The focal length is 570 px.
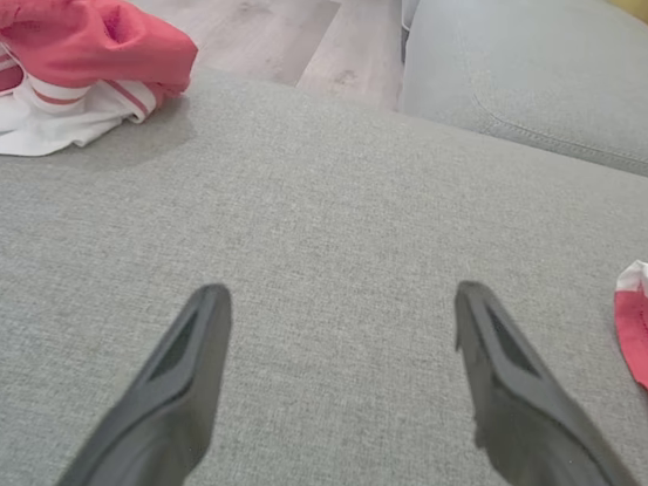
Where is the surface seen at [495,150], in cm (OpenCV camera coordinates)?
(13.2, -7.2, 44.0)

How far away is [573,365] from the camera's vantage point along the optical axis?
9.89 inches

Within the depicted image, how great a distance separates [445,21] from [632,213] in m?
0.789

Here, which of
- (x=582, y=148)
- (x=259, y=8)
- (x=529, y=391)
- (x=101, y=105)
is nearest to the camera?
(x=529, y=391)

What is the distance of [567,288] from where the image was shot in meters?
0.294

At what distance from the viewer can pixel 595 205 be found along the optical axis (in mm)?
386

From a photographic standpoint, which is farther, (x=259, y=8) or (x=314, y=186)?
(x=259, y=8)

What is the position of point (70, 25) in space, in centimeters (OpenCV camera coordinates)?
(-13.1, -11.3, 29.9)

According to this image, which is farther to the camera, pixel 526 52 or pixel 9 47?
pixel 526 52

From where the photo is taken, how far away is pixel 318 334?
0.239 m

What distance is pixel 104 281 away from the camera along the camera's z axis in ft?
0.790

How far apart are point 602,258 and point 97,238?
271mm

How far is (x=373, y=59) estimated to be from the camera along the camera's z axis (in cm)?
181.4

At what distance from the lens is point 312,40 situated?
1844 millimetres

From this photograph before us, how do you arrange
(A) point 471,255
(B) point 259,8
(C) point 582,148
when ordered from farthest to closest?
(B) point 259,8 → (C) point 582,148 → (A) point 471,255

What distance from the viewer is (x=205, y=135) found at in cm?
35.9

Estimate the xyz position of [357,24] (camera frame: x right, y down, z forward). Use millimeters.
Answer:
(125, -810, 2123)

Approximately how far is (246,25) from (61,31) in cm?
163.3

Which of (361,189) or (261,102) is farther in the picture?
(261,102)

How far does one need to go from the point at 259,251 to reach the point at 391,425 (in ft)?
0.346

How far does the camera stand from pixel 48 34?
299mm

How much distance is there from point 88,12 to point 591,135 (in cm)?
54.7

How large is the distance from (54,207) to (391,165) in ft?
0.657
